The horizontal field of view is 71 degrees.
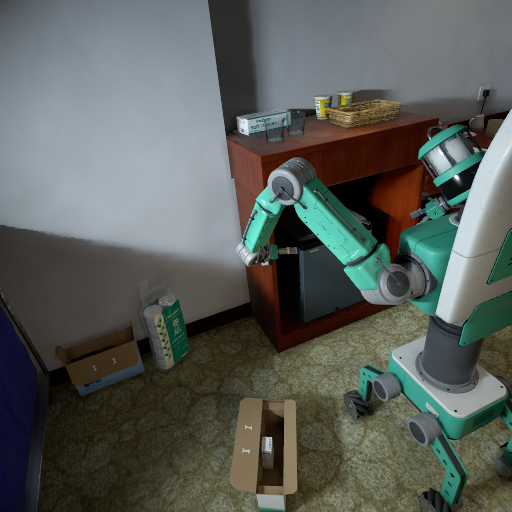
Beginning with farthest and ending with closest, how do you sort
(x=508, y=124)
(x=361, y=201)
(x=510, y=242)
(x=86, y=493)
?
(x=361, y=201) → (x=86, y=493) → (x=510, y=242) → (x=508, y=124)

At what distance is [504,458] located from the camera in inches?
50.05

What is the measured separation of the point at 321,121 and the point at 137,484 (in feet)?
5.821

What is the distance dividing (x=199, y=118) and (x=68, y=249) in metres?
0.817

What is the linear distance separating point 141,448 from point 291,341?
33.71 inches

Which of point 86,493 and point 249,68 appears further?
point 249,68

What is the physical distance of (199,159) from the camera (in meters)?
1.636

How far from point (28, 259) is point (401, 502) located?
173.8 cm

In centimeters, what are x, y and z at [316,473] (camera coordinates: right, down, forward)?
(23.1, 83.2, 136.7)

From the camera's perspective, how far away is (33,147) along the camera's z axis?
1.360m

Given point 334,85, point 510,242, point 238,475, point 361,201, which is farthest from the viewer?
point 361,201

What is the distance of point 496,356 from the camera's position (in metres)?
1.754

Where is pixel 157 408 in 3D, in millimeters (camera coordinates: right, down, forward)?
(-463, 717, 1679)

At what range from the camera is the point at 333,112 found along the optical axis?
1.692 m

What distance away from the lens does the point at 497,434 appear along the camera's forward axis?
1.429m

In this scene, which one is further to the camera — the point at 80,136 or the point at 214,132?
the point at 214,132

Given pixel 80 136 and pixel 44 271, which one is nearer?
pixel 80 136

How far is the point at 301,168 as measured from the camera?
0.896m

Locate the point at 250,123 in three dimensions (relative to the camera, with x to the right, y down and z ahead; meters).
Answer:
(-0.025, -0.597, 1.610)

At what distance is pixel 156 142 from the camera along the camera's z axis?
152.9 centimetres

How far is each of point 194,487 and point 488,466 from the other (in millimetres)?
1106

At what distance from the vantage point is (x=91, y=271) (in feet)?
5.477

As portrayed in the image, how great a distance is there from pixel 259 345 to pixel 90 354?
87.9cm
